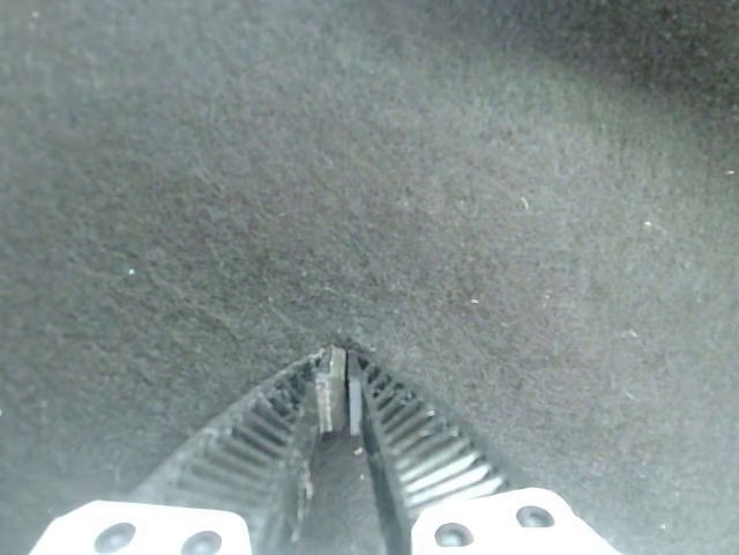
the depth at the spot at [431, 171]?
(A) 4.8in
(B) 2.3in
(A) 4.8in
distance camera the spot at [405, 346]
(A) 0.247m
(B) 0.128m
(B) 0.128m
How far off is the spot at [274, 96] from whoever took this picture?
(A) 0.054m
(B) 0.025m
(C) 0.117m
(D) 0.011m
(C) 0.117m
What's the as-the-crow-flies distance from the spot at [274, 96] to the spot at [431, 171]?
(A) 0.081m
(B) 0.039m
(B) 0.039m
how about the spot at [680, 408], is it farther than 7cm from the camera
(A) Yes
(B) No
(A) Yes
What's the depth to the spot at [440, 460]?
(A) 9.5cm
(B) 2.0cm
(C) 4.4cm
(A) 9.5cm
